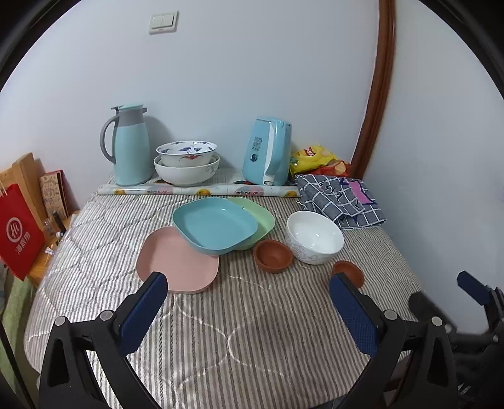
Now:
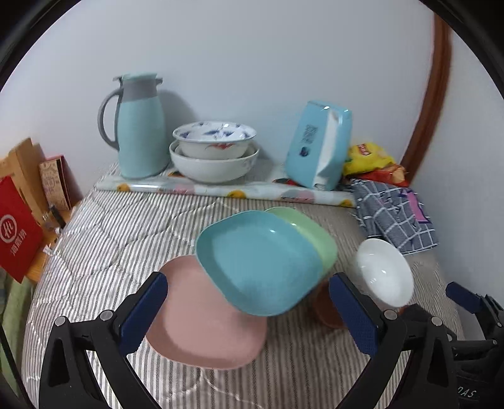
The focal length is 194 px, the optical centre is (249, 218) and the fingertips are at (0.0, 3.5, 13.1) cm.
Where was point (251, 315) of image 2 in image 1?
[210, 256]
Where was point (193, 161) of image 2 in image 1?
[171, 169]
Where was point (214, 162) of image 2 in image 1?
[185, 168]
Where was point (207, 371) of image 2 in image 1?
[179, 300]
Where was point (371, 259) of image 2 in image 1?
[304, 227]
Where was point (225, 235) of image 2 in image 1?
[192, 213]
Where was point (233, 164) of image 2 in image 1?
[200, 170]
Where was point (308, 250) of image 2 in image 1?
[249, 219]
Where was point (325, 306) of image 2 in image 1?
[266, 258]
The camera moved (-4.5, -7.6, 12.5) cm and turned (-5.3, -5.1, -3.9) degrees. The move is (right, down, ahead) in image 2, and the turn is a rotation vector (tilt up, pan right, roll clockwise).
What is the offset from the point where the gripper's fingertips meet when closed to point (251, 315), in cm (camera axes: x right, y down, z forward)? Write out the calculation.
In image 1: (210, 256)
Lens distortion: too large to triangulate
Depth ~ 21.3 cm
Right of the camera ~ 0.3 cm
Down from the camera ~ 11.7 cm
From the fingertips = (right, down, depth) - fingertips = (0.3, 11.7, 21.3) - (0.0, 3.5, 13.1) = (0.3, 8.2, 8.2) cm
Would closing now pinch that exact spot? no
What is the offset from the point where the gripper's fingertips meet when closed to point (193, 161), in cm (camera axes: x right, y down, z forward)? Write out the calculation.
In image 1: (171, 169)
Lens distortion: too large to triangulate
Depth ~ 32.5 cm
Right of the camera ~ -9.9 cm
Down from the camera ~ -10.1 cm
From the fingertips = (right, down, depth) - fingertips = (-9.9, -10.1, 32.5) - (0.0, 3.5, 13.1) = (-9.9, -13.6, 19.4) cm
Would closing now pinch that exact spot? no
